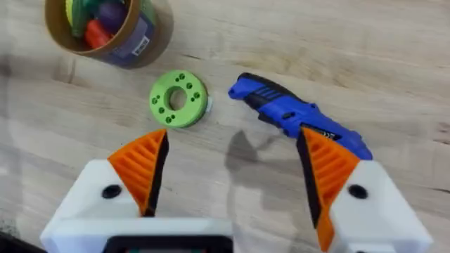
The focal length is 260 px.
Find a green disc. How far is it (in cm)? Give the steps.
Pixel: (176, 80)
Endpoints: (157, 79), (198, 120)
Size in the image = sqrt((198 - 157)**2 + (120 - 79)**2) = 58 px
Real size ~ 9.0 cm
Distance = focal length * real size / size in the image = 260 * 9.0 / 58 = 40.3 cm
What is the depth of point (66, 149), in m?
0.45
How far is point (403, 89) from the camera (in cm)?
34.6
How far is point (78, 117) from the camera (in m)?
0.45
